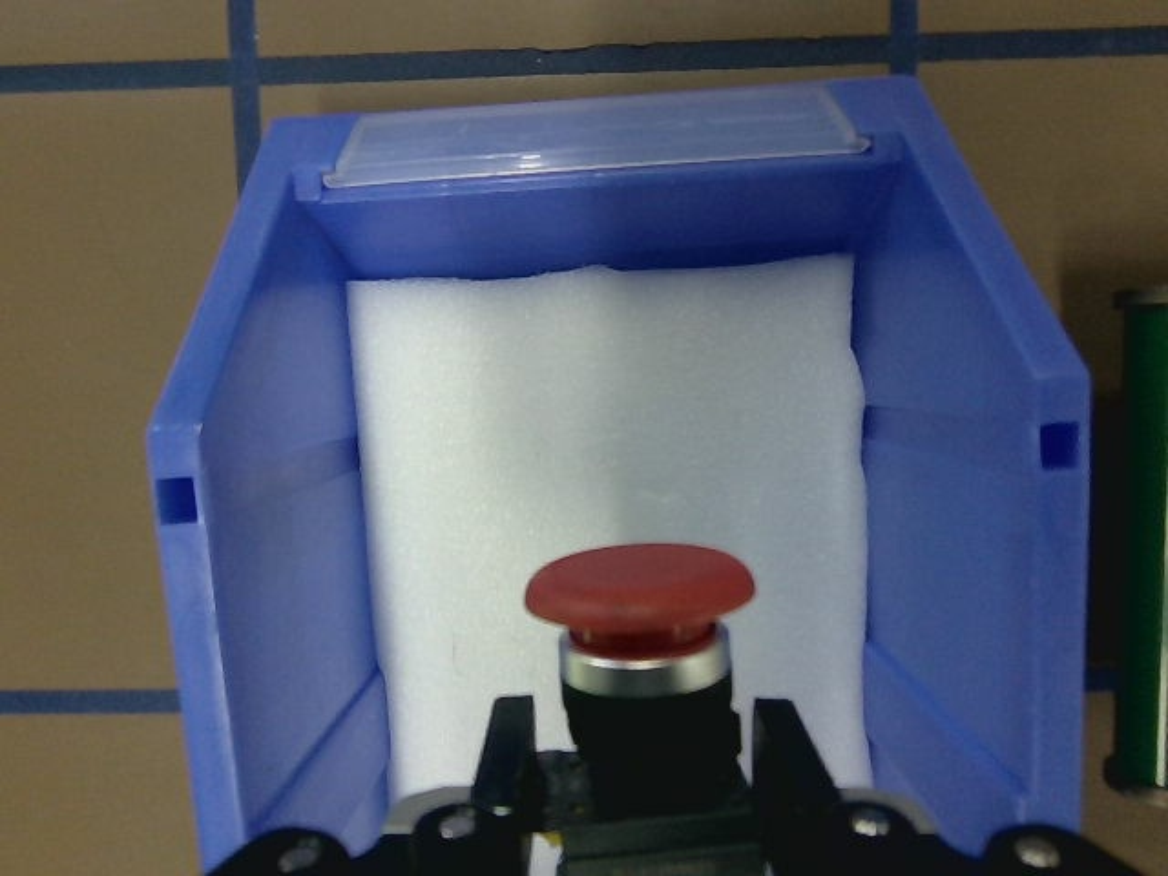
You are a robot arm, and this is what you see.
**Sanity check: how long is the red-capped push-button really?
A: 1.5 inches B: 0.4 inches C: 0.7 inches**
A

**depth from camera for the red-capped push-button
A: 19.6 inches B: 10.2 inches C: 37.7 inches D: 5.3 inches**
D

